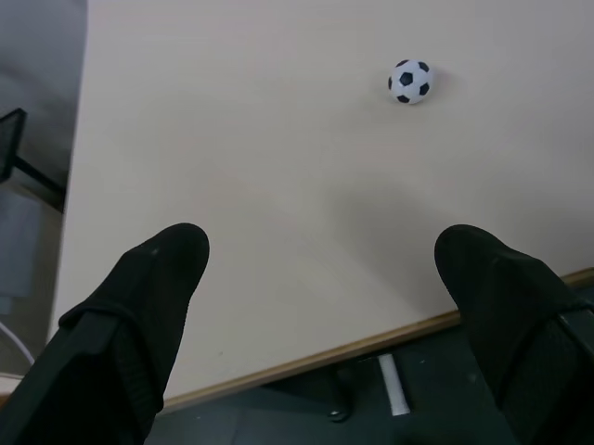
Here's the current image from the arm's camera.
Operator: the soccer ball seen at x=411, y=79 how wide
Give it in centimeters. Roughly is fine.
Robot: 2
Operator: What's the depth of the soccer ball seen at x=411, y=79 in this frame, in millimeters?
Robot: 179
